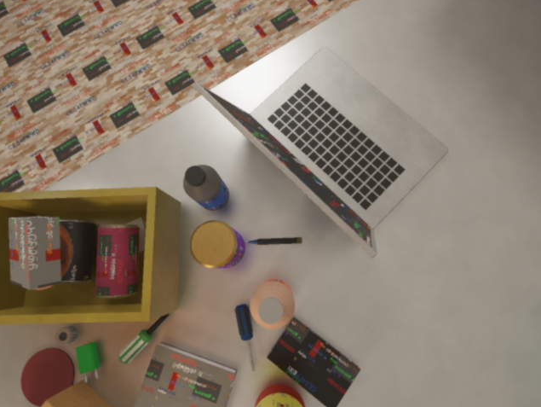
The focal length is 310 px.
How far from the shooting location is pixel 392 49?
0.651 meters

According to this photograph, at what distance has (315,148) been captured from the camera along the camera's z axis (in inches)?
23.65

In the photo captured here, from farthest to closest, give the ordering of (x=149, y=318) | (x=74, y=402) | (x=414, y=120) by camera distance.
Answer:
(x=414, y=120)
(x=74, y=402)
(x=149, y=318)

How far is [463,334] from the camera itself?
1.747 feet

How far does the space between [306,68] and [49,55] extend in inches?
59.97

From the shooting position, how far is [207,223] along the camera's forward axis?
0.479 meters

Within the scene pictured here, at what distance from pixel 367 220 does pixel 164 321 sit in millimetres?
413

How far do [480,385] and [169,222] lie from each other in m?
0.593

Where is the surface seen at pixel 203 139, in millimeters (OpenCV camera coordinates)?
(-137, -130, 627)

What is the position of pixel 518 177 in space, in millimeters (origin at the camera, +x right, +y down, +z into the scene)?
(471, -49, 584)

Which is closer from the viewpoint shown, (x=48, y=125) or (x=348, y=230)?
(x=348, y=230)

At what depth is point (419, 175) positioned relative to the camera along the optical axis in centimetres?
58.1

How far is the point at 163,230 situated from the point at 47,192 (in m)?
0.190

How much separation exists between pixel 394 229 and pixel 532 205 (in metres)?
0.262

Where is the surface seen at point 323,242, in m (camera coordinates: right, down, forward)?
(0.099, 0.073, 0.575)

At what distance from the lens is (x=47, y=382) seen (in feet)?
1.776

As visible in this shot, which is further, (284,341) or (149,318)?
(284,341)

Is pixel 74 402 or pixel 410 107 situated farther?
pixel 410 107

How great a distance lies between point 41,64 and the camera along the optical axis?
1.506 meters

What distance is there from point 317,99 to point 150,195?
1.220 ft

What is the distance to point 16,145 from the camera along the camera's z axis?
1.422m

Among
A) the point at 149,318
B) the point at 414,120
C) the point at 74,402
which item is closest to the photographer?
the point at 149,318

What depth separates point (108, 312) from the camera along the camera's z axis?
450mm
